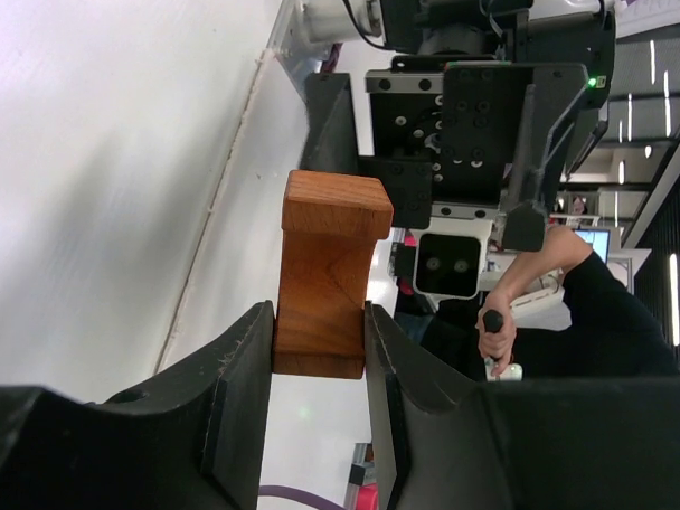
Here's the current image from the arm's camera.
more remote of the point at (425, 507) and the point at (673, 291): The point at (673, 291)
camera range to the point at (357, 268): 14.3 cm
more distant of the point at (314, 147) / the point at (251, 296): The point at (251, 296)
the point at (7, 308) distance from viewpoint: 23.2 cm
the point at (152, 65) z distance from camera: 31.0 cm
